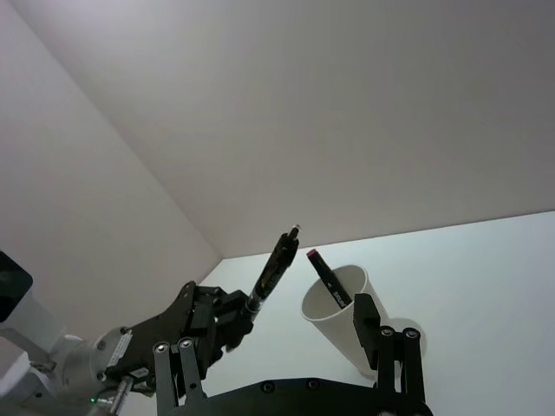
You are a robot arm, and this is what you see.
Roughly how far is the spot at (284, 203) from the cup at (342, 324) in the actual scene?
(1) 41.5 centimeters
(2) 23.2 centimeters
1

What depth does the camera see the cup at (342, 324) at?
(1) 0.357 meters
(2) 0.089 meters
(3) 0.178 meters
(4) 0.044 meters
1

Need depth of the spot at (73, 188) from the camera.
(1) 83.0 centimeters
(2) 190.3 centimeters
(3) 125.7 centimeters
1

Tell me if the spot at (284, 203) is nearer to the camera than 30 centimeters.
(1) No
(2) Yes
1

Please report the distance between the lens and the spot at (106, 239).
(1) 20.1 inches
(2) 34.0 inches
2

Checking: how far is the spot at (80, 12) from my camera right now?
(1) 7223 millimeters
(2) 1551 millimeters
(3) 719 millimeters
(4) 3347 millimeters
3

